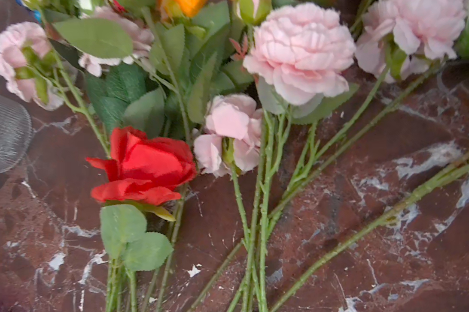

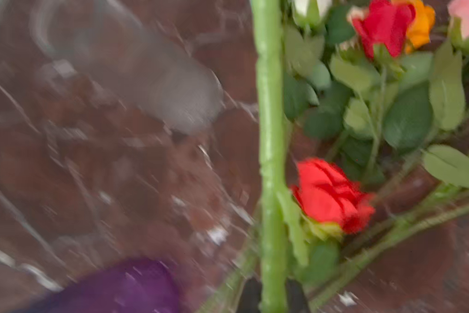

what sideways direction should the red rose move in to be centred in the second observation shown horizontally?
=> Left.
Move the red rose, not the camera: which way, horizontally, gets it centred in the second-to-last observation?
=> Right.
